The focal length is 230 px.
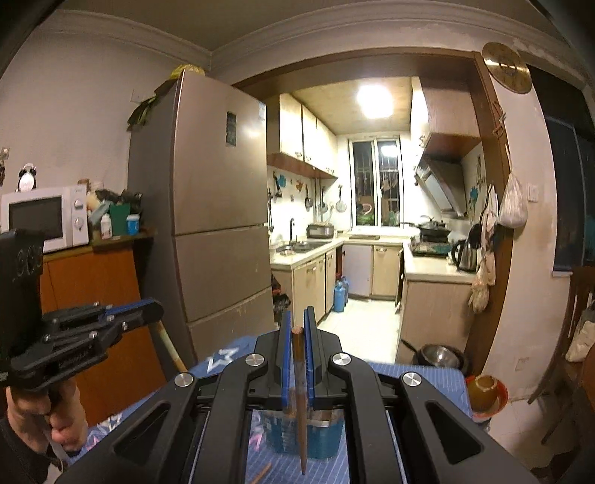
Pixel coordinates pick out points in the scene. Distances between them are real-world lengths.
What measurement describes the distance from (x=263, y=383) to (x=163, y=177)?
0.933m

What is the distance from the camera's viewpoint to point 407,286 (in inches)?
52.23

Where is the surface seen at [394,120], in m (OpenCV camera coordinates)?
(1.234, -1.557, 2.476)

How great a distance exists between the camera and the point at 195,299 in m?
0.832

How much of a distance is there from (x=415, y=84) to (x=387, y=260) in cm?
201.2

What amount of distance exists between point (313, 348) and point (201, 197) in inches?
34.58

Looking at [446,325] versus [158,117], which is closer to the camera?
[158,117]

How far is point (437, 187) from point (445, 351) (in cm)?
147.9

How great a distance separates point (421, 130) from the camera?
1.486 metres

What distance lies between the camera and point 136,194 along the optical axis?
2.965 feet

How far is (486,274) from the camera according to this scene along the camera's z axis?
3.032 ft

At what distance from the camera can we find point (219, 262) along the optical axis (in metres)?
0.941

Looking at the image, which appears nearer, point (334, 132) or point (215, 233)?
point (215, 233)

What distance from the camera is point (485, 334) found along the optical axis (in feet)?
3.011

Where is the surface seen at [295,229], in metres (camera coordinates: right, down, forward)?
(-0.028, -0.154, 2.841)

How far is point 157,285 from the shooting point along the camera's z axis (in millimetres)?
901

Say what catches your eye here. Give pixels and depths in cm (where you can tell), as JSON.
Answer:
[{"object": "refrigerator", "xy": [218, 230], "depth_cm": 93.4}, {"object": "microwave", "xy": [45, 215]}, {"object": "blue utensil holder", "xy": [320, 437], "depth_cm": 27.2}]

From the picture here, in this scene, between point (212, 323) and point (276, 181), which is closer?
point (212, 323)
